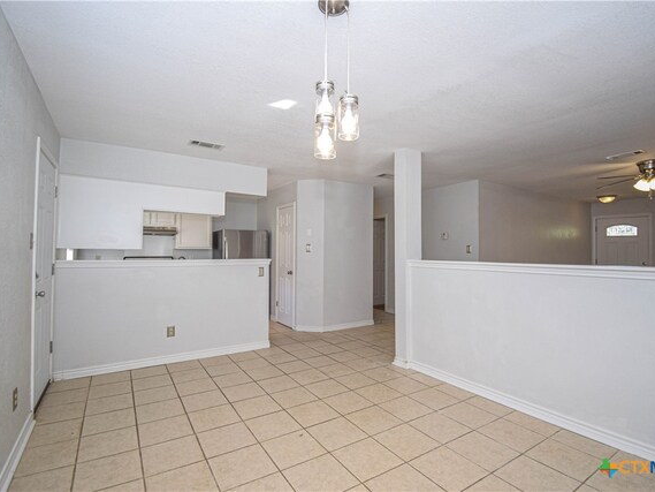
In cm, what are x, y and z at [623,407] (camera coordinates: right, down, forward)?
(191, 104, 222)

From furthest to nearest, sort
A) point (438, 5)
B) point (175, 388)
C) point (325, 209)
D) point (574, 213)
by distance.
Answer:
point (574, 213)
point (325, 209)
point (175, 388)
point (438, 5)

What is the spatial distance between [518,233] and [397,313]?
11.5 ft

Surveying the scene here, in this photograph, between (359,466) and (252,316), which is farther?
(252,316)

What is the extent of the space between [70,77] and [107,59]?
0.45m

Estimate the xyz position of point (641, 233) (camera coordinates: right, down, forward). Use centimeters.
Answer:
(638, -25, 696)

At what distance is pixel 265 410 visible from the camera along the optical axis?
270 centimetres

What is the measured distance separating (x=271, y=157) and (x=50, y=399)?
122 inches

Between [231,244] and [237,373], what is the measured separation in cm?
276

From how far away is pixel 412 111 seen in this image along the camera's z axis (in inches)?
110

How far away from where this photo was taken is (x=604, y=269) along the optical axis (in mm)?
2313

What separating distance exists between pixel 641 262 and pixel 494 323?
20.8 feet

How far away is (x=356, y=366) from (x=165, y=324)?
7.16 feet

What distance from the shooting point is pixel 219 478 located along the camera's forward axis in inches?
74.6

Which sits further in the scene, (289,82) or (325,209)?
(325,209)

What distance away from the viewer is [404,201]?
3776 millimetres

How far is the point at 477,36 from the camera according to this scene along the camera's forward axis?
1.82m

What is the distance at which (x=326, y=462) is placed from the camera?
6.70ft

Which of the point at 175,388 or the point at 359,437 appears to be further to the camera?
the point at 175,388

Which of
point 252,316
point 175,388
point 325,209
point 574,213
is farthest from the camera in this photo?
point 574,213

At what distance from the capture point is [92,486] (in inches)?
72.1

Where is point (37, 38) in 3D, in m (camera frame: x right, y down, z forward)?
(-1.57, -1.12, 1.87)

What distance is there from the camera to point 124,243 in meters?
3.74
